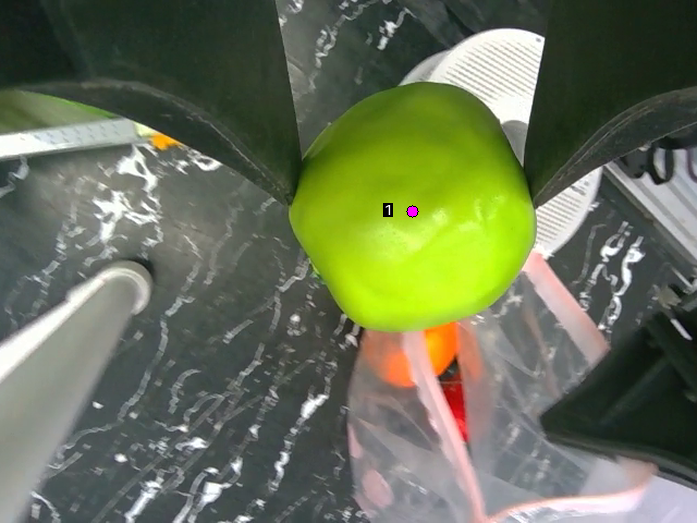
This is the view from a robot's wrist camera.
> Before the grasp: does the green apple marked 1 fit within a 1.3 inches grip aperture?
No
